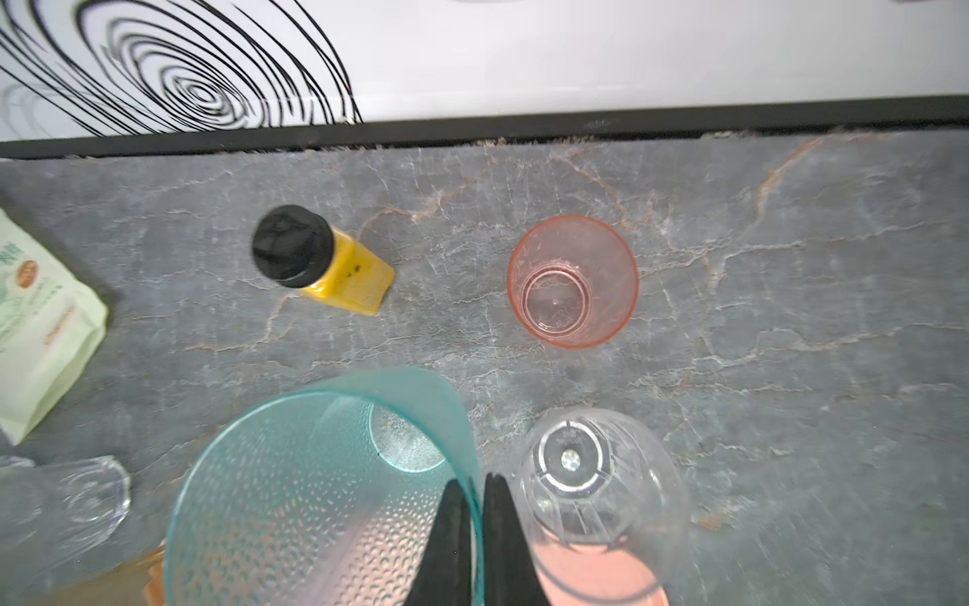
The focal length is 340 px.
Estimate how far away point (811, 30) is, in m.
0.232
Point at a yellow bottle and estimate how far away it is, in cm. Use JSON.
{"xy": [304, 253], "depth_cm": 18.4}
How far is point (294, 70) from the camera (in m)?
0.293
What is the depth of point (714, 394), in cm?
24.8
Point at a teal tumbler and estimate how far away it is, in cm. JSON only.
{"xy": [250, 516], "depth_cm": 9.8}
